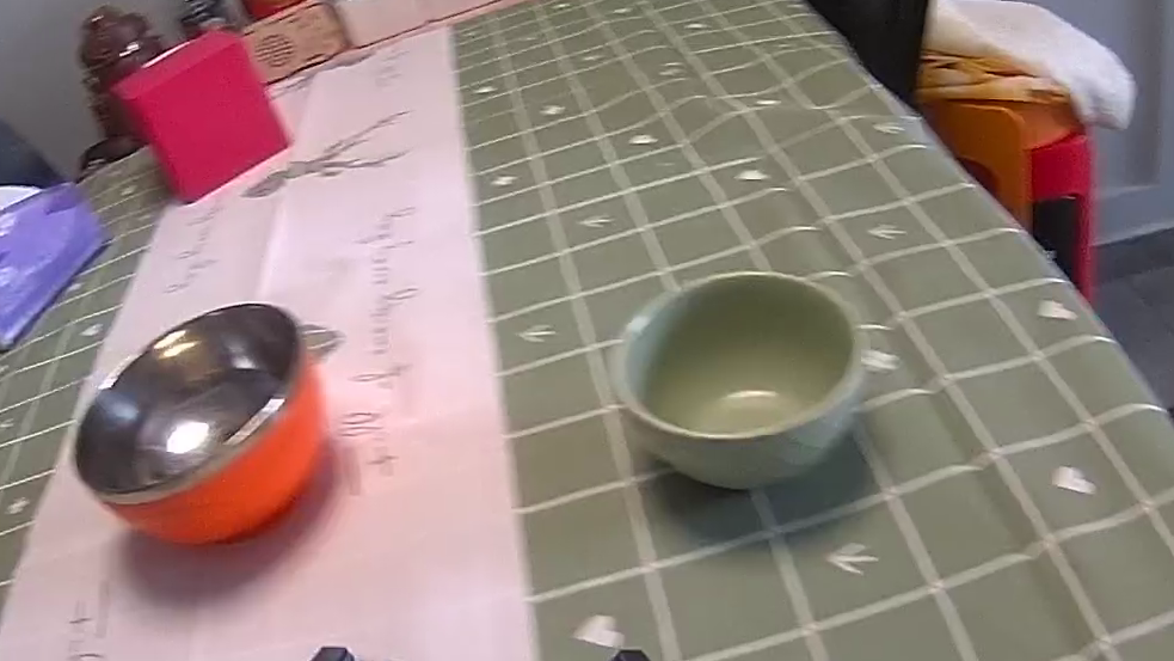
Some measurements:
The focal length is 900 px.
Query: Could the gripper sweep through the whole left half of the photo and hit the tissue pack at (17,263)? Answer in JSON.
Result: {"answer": "yes"}
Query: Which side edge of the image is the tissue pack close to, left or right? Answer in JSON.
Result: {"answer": "left"}
